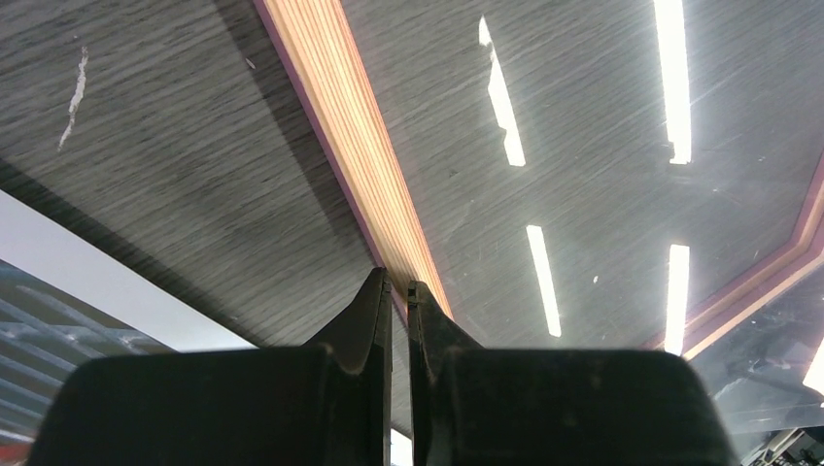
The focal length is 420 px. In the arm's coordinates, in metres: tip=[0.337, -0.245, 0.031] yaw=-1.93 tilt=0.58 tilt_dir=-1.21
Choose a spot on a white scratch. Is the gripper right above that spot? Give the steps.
White scratch: pixel (84, 60)
Where the gripper would land: (389, 269)
Gap right in the image ≈ -0.074 m
Gap up in the image ≈ 0.077 m
Image right, in the arm's axes = (cos(yaw), sin(yaw)) = (cos(-1.93), sin(-1.93)) = (-0.352, -0.936)
Image up, in the arm's axes = (-sin(yaw), cos(yaw)) = (0.936, -0.352)
Move = gap right × image right + gap up × image up = -0.074 × (-0.352, -0.936) + 0.077 × (0.936, -0.352) = (0.098, 0.042) m
Goal = tip + move = (0.337, -0.245) + (0.098, 0.042) = (0.435, -0.203) m
Length of the move = √(0.098² + 0.042²) = 0.107 m
Lined up (within 0.02 m)? 0.107 ≥ 0.02, so no
